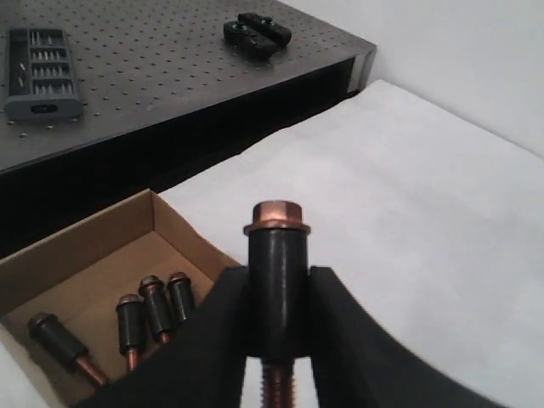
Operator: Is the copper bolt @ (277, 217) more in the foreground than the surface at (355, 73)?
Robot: Yep
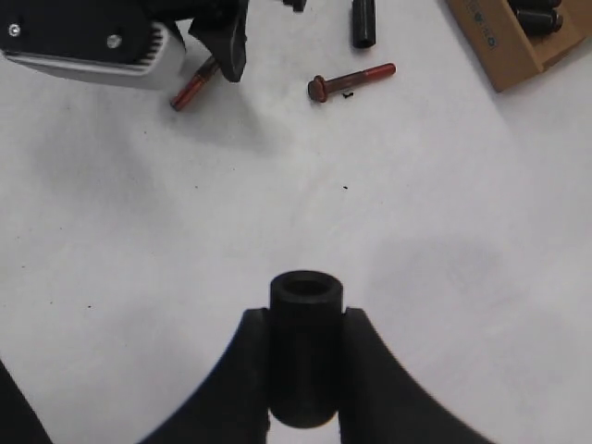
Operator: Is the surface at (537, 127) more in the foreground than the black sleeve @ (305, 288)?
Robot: Nope
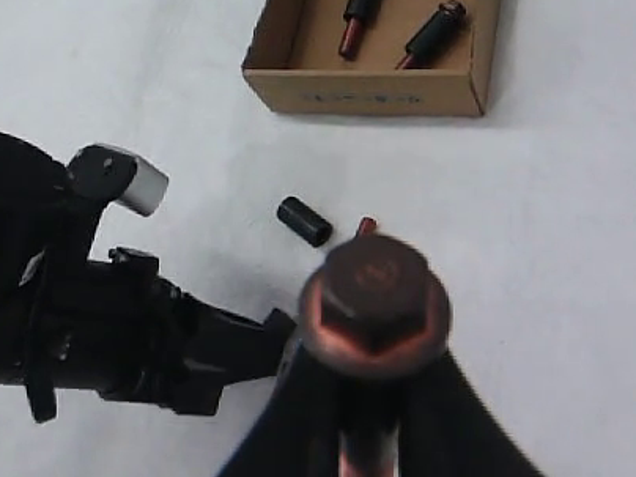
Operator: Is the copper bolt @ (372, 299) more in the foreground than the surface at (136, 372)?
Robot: Yep
